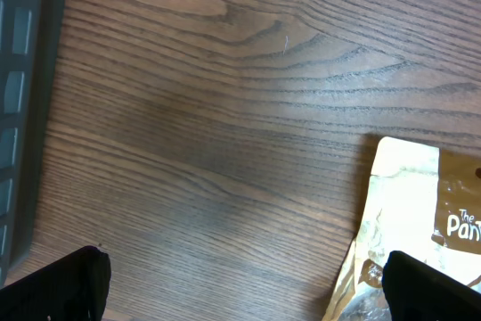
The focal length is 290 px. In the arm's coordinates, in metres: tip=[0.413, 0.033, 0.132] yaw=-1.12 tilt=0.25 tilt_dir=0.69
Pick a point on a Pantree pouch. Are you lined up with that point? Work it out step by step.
Pantree pouch: at (443, 214)
Going straight down, the gripper lands at: (252, 166)
Offset right in the image ~ 0.130 m
Offset up in the image ~ -0.021 m
Image right, in the arm's axes = (cos(yaw), sin(yaw)) = (cos(-1.12), sin(-1.12)) = (0.436, -0.900)
Image up, in the arm's axes = (-sin(yaw), cos(yaw)) = (0.900, 0.436)
Move = offset right * image right + offset up * image up = 0.130 * (0.436, -0.900) + (-0.021) * (0.900, 0.436) = (0.038, -0.126) m
Target = tip + move = (0.413, 0.033) + (0.038, -0.126) = (0.451, -0.093) m
Distance to move = sqrt(0.038**2 + (-0.126)**2) = 0.132 m
Lined up (within 0.02 m)? 0.132 >= 0.02, so no
